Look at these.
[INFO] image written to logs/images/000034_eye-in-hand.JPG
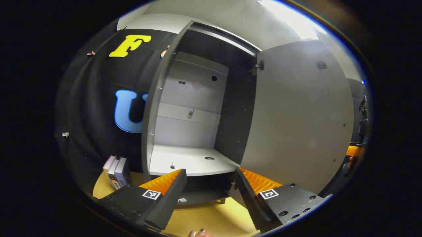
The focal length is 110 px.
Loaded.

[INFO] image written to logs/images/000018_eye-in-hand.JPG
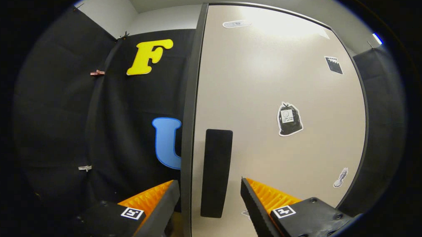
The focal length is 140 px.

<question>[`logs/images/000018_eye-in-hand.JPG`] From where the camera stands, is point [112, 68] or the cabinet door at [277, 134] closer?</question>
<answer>the cabinet door at [277, 134]</answer>
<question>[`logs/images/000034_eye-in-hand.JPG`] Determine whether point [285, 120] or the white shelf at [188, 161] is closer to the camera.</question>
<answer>point [285, 120]</answer>
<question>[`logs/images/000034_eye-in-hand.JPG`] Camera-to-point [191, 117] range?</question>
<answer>about 560 mm</answer>
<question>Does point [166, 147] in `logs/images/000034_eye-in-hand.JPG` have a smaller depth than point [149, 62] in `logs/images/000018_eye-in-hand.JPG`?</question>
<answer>yes</answer>
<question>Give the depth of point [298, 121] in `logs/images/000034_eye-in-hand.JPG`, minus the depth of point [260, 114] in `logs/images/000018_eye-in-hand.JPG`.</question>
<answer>40 mm</answer>
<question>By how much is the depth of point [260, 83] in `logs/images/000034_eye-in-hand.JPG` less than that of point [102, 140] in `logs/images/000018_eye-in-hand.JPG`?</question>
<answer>216 mm</answer>
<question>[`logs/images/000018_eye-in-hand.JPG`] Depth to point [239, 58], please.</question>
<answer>about 189 mm</answer>
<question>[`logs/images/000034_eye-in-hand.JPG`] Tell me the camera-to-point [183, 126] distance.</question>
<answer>about 549 mm</answer>
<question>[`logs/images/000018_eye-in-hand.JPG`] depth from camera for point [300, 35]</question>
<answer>about 188 mm</answer>
